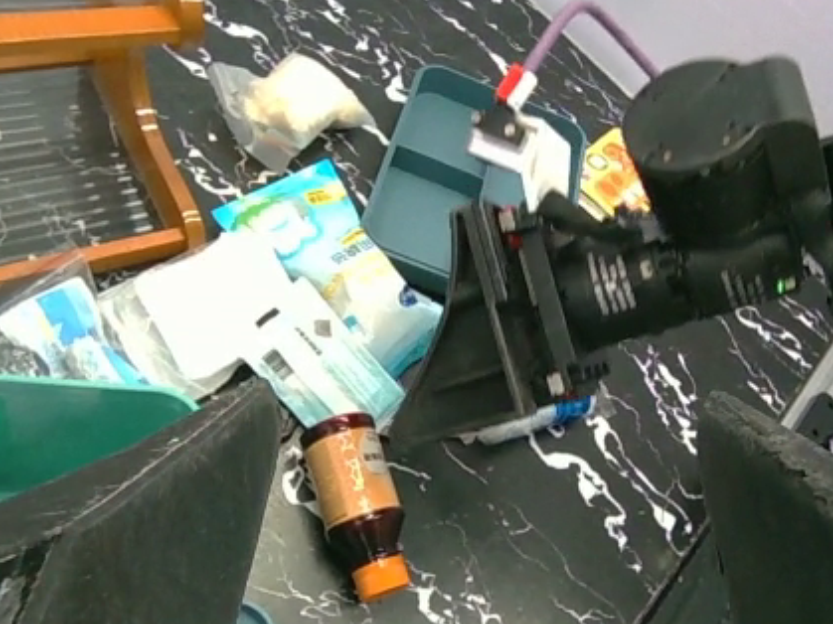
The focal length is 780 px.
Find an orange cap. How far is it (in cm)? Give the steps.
Location: (384, 577)
Endpoints: (357, 588), (406, 567)
Size in the image = √((406 − 357)² + (588 − 567)²) = 53 px
Physical size ≈ 2.8 cm
Depth = focal length × physical size ÷ size in the image = 780 × 2.8 ÷ 53 = 41.2 cm
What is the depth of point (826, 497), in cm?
9.2
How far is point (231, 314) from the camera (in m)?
0.46
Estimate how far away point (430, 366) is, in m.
0.38
